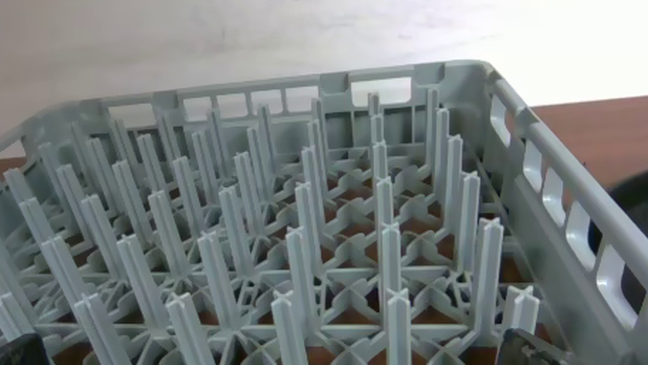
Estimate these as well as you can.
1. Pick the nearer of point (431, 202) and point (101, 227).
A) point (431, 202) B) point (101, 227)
B
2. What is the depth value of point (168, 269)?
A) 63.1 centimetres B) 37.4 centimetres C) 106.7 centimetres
B
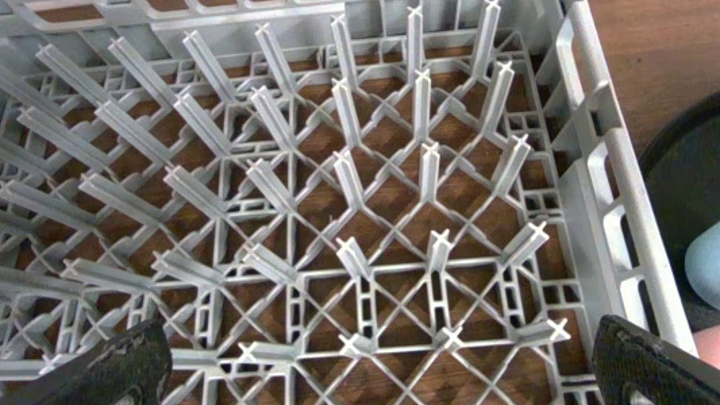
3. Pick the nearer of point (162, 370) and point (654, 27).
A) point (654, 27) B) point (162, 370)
B
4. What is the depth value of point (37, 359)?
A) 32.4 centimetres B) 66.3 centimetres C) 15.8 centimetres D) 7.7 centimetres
A
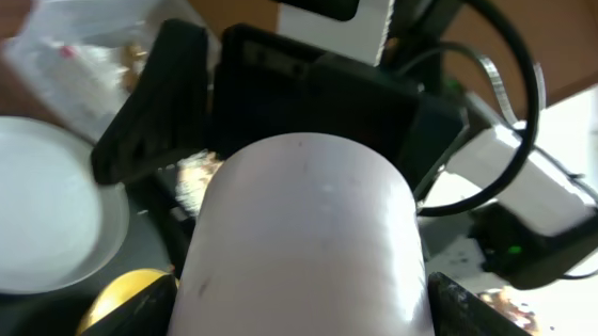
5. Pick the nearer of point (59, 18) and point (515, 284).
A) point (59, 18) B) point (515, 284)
B
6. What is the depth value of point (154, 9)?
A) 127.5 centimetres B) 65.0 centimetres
B
